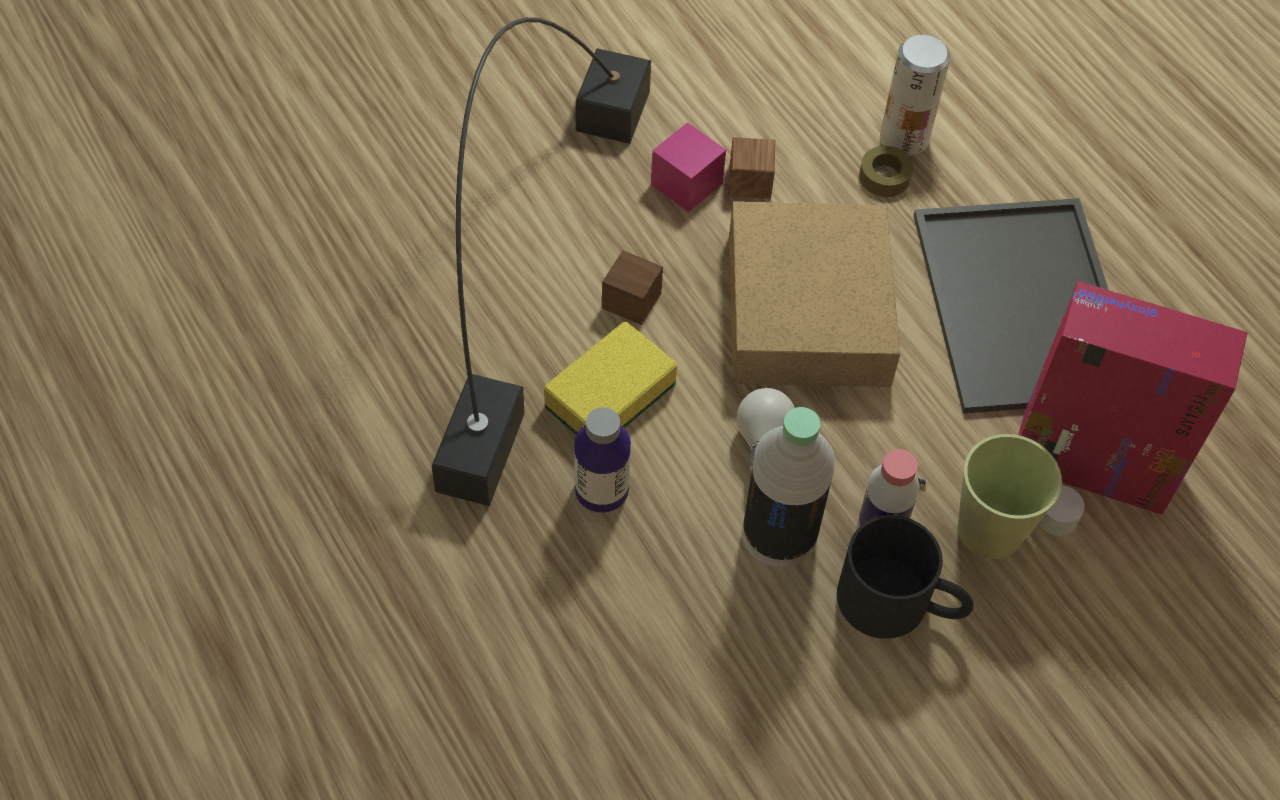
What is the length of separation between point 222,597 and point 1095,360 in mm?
790

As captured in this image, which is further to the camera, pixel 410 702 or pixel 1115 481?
pixel 1115 481

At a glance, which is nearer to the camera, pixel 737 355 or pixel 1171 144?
pixel 737 355

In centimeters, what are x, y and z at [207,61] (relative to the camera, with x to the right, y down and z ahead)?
(-47.4, -37.1, 187.3)

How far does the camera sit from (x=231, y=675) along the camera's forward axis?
4.864 feet

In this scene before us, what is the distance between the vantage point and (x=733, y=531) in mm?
1573

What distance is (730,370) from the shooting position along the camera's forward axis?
167.0cm

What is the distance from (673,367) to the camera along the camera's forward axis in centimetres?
162.9

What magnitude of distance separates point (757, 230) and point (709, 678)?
0.460 meters

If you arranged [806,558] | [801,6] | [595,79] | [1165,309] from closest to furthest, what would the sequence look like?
[1165,309], [806,558], [595,79], [801,6]

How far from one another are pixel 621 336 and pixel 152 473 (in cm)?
45.8

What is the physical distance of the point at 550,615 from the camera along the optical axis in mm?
1522

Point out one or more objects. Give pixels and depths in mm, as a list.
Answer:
- box [812, 295]: 1651 mm
- mug [894, 570]: 1551 mm

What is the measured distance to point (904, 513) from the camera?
4.964 ft

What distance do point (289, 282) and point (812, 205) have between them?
53.0cm

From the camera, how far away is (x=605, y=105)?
1.786 meters

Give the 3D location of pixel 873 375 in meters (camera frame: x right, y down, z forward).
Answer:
(0.225, -0.024, 1.647)

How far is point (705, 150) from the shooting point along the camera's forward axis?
1753mm
